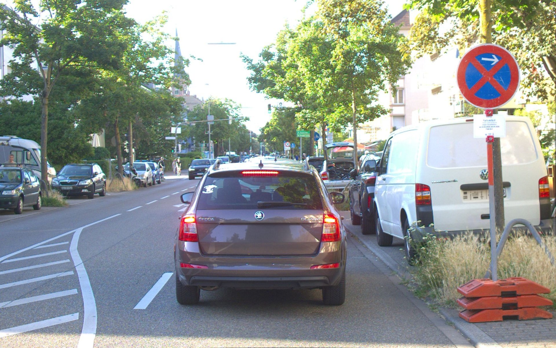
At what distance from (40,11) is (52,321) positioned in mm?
25492

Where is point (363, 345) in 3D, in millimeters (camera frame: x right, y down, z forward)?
(725, 1439, 8239)

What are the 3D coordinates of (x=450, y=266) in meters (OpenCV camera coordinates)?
(1.86, 1.02, 10.58)

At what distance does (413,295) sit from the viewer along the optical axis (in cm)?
1134

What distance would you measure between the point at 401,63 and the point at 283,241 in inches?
768

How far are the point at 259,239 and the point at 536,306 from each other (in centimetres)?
256

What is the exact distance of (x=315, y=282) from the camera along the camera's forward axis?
9.11 m

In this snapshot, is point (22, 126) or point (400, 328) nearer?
point (400, 328)

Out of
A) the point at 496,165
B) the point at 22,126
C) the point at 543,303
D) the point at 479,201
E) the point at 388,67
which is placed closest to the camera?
the point at 543,303

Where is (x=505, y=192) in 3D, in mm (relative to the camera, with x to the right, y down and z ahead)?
(2503, 244, 10814)

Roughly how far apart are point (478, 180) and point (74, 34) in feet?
72.0

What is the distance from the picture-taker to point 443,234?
12779mm

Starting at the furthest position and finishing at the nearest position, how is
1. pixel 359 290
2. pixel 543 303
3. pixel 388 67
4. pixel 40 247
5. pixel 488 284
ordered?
pixel 388 67
pixel 40 247
pixel 359 290
pixel 488 284
pixel 543 303

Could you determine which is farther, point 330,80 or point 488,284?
point 330,80

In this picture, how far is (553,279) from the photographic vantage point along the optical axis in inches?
381

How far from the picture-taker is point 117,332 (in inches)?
346

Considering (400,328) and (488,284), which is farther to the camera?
(488,284)

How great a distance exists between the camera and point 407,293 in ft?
37.4

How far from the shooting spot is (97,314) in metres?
9.74

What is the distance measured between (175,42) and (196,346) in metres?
43.5

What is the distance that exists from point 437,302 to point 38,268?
6.18 metres

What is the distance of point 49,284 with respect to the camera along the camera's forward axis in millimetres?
12036

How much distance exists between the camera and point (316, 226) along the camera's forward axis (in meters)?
9.18
